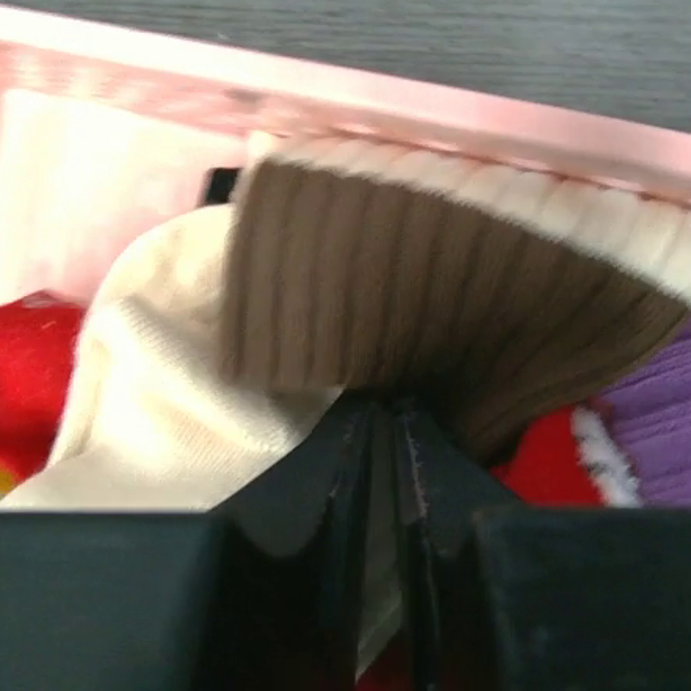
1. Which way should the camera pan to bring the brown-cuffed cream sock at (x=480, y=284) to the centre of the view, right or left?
Right
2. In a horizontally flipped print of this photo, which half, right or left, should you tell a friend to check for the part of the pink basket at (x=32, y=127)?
Right
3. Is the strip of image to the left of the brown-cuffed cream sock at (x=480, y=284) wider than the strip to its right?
Yes
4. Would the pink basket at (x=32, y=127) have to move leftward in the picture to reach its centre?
No
